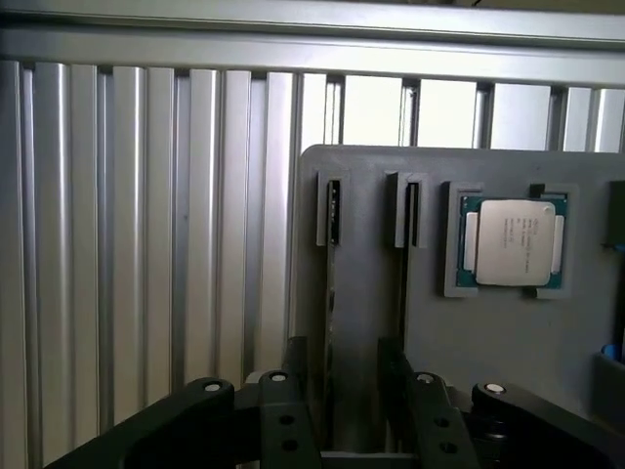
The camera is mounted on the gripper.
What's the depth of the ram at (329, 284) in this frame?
18.9 cm
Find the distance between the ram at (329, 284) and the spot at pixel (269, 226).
4.6 cm
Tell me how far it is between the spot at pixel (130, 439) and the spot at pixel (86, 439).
17.3 cm
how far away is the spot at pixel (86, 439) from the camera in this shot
21.0 cm
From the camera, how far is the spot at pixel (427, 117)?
20.3 cm
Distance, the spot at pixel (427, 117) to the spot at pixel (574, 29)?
9.0 cm
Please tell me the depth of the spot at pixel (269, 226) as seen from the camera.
20.6 cm
